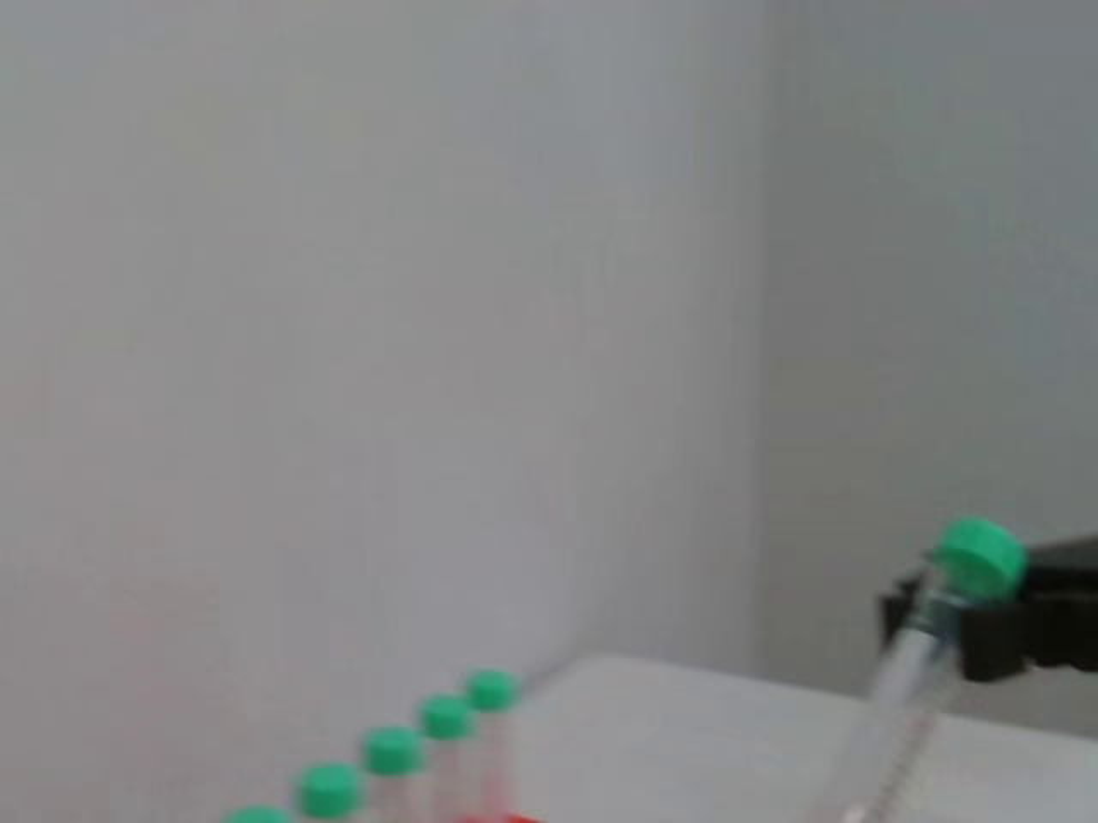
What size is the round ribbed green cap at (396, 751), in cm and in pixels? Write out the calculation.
Physical size ≈ 2.2 cm
Endpoints: (361, 751), (422, 751)
Apparent size = 422 − 361 = 61 px
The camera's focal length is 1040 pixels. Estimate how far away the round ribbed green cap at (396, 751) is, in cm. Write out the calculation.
Depth = focal length × physical size / apparent size = 1040 × 2.2 / 61 = 37.5 cm
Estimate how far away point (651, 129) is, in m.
0.853
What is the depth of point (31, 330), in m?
0.396
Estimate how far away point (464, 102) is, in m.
0.634
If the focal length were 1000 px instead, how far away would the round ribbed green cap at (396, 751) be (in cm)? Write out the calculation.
Depth = focal length × physical size / apparent size = 1000 × 2.2 / 61 = 36.1 cm
